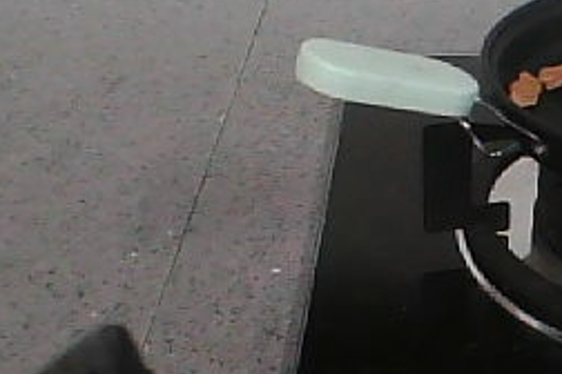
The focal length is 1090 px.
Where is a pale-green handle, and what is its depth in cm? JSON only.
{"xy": [340, 70], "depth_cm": 34.8}
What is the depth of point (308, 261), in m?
0.46
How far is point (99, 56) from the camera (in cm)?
61.8
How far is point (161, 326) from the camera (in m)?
0.42
